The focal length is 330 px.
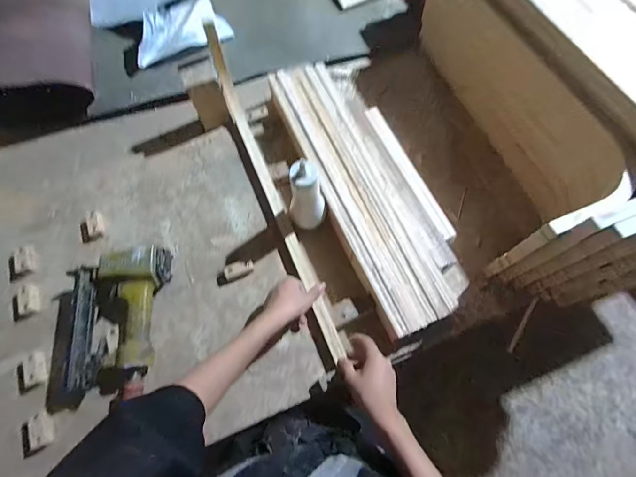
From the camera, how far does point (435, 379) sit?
4.432 ft

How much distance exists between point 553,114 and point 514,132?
0.084m

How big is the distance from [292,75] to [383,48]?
31.1cm

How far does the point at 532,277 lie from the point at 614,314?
1.229m

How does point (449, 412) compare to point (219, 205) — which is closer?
point (219, 205)

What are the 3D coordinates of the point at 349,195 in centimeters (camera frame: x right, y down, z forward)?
(5.9, -8.0, 61.5)

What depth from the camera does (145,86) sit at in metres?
0.860

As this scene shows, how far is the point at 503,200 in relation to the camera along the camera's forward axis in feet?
2.293

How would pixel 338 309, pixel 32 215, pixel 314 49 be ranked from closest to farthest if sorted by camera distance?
pixel 338 309, pixel 32 215, pixel 314 49

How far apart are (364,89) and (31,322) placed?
842 mm

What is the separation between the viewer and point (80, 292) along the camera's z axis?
0.548 meters

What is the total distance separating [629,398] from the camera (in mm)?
1250

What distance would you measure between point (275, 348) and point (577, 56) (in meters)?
0.683

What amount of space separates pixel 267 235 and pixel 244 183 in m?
0.127

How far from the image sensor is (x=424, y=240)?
0.595 meters

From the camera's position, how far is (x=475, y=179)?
2.352 ft

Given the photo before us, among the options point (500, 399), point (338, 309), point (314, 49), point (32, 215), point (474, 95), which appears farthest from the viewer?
point (500, 399)

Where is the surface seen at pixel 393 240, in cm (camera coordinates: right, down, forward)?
(13.4, 0.4, 59.1)

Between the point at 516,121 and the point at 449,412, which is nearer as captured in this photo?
the point at 516,121

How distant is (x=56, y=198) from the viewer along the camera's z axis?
670 mm

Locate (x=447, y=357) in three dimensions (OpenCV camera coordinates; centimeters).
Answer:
(53.0, 48.8, 136.3)

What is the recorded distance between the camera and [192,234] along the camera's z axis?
2.083 feet

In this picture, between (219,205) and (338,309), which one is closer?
(338,309)
